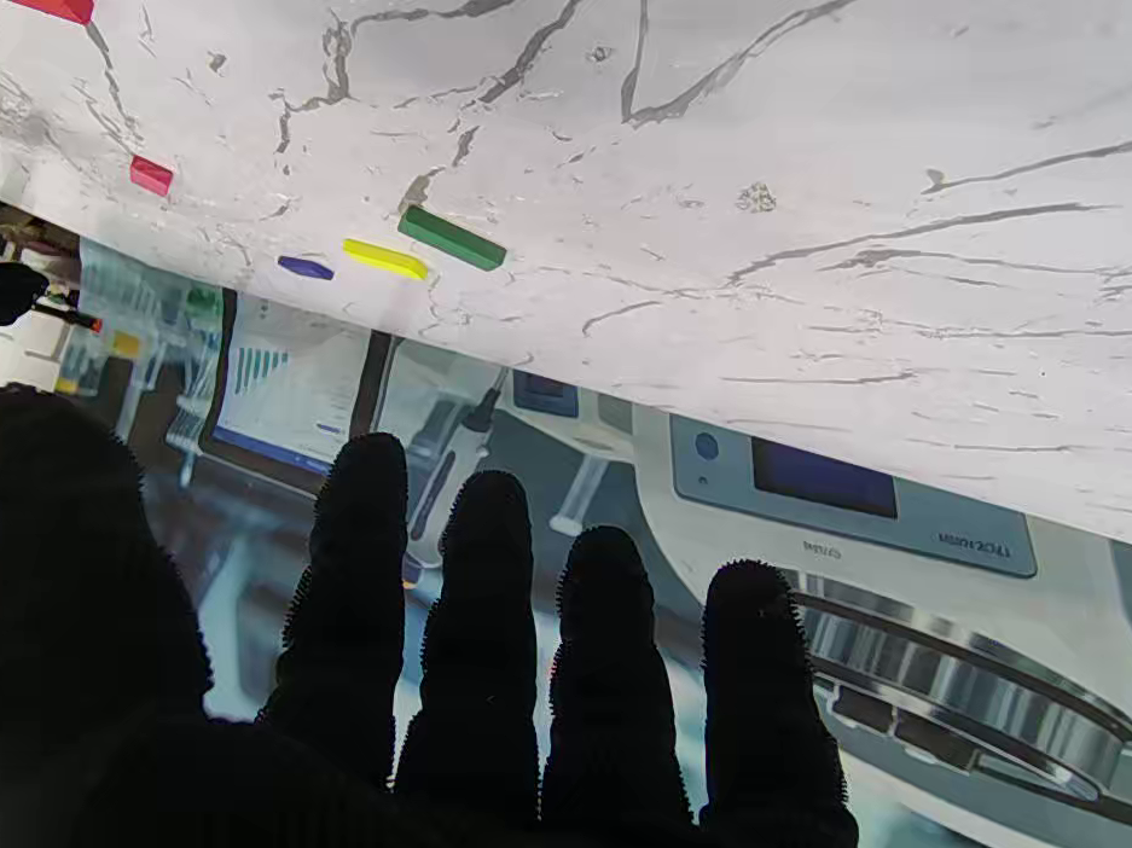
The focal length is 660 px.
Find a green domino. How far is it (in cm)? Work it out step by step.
Position in the image: (427, 227)
Opposite edges: (403, 216), (501, 263)
Size in pixels = √((501 - 403)² + (263 - 216)²) = 109 px
Actual size ≈ 4.3 cm
Distance = focal length · actual size / size in pixels = 660 · 4.3 / 109 = 26.0 cm
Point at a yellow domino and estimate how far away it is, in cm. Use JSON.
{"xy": [378, 261], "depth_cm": 35.2}
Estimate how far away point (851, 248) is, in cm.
16.1
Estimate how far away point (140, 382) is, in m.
1.139
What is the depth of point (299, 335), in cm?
103.1
